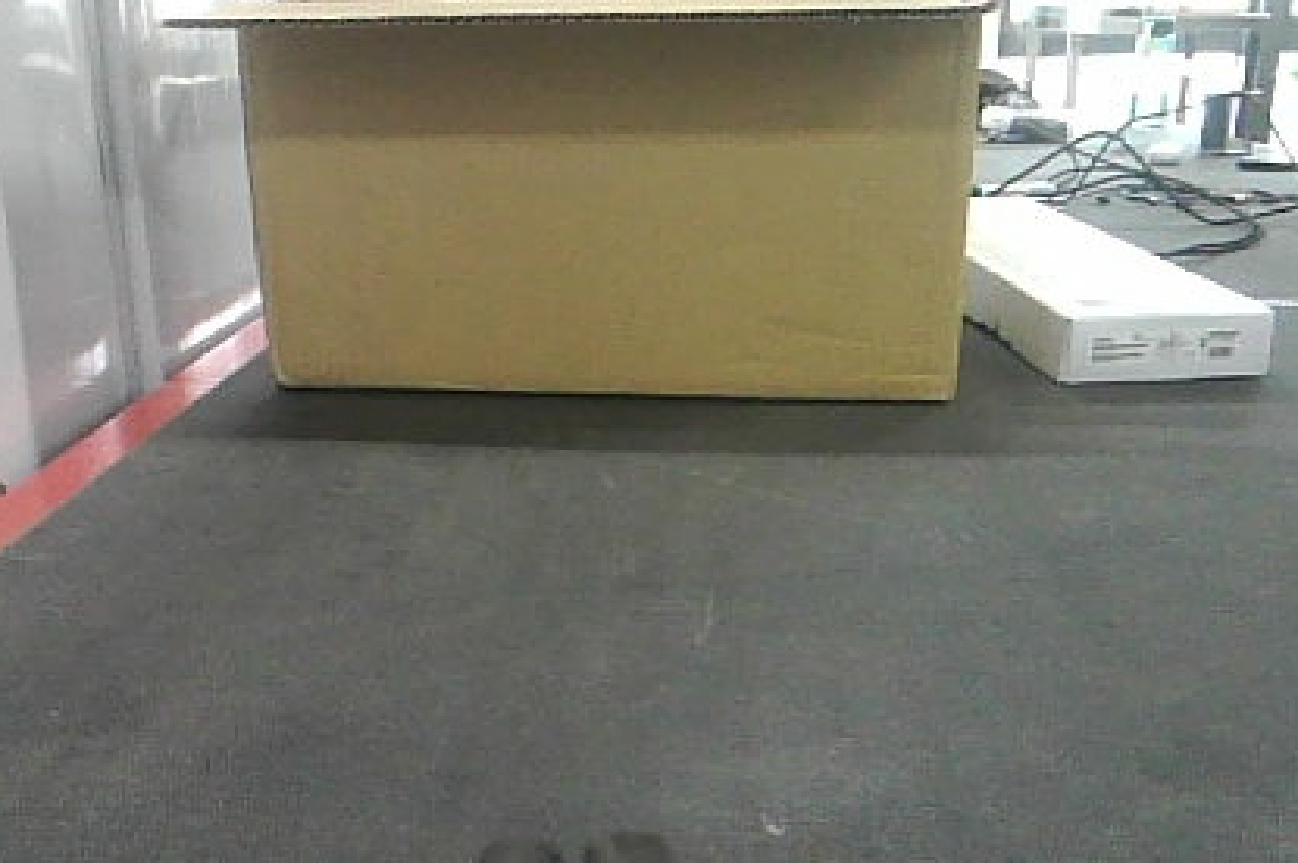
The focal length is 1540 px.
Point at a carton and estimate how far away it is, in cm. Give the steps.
Position in the image: (611, 189)
Opposite edges: (251, 186), (968, 199)
Apparent size = sqrt((968 - 251)^2 + (199 - 186)^2) = 717 px
Physical size: about 44.2 cm
Depth = focal length * physical size / apparent size = 1540 * 44.2 / 717 = 94.9 cm
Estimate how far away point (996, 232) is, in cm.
127.8
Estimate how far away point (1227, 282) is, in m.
1.350
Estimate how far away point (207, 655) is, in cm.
62.8
